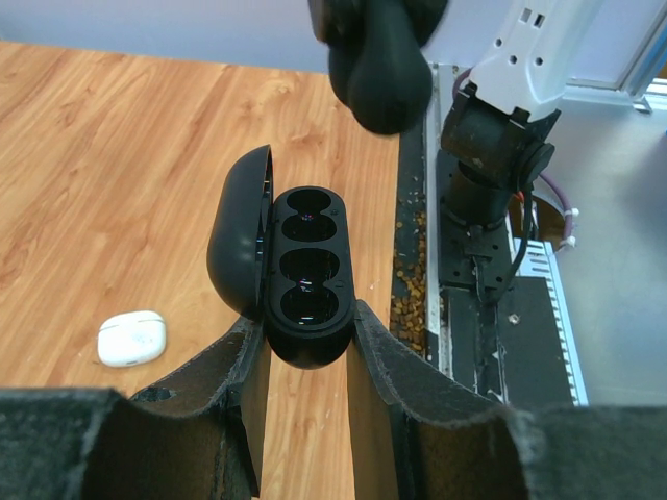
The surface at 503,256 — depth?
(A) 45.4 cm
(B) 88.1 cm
A
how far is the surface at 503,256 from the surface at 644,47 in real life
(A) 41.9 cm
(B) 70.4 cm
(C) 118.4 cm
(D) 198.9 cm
A
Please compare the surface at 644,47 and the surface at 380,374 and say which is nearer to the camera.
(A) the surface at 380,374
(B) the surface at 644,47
A
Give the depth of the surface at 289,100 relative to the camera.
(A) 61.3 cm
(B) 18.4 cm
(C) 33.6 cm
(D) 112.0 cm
A
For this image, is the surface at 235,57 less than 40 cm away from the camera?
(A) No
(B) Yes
A
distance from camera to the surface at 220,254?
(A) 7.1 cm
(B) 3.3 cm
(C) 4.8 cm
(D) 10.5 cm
D
